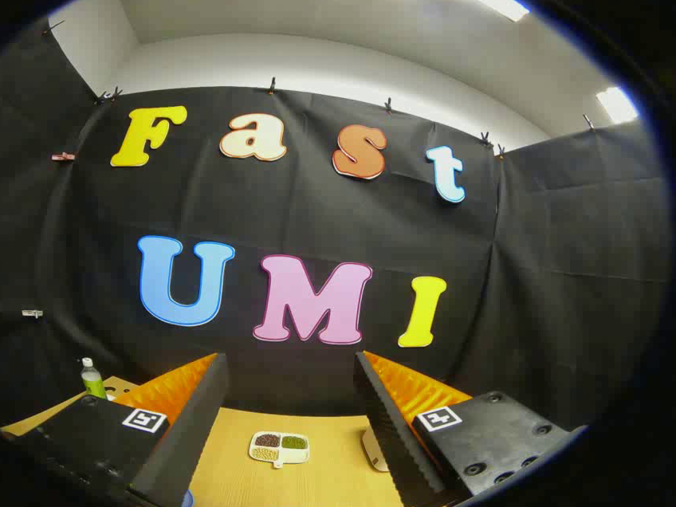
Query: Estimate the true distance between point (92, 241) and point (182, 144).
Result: approx. 51.6 cm
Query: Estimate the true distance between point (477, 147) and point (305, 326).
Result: approx. 113.5 cm
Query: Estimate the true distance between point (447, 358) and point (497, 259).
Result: approx. 49.7 cm
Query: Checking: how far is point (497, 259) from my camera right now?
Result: approx. 95.4 cm
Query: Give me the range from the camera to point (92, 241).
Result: approx. 60.8 cm
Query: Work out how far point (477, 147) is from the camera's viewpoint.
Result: approx. 99.4 cm
